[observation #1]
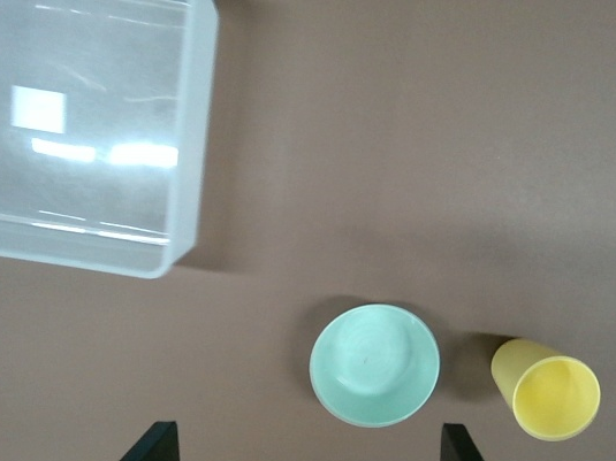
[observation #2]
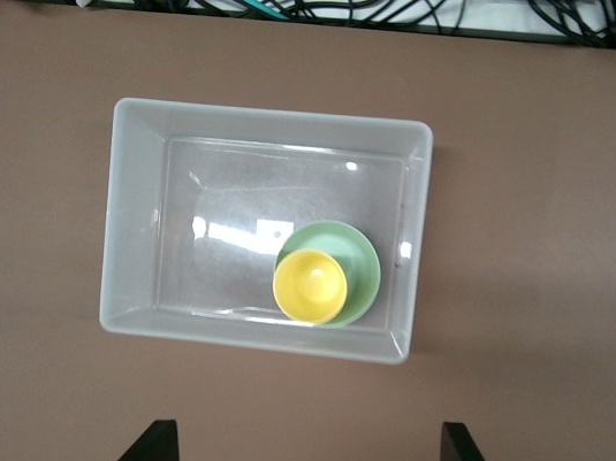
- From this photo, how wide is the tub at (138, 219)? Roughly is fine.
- 32 centimetres, roughly.
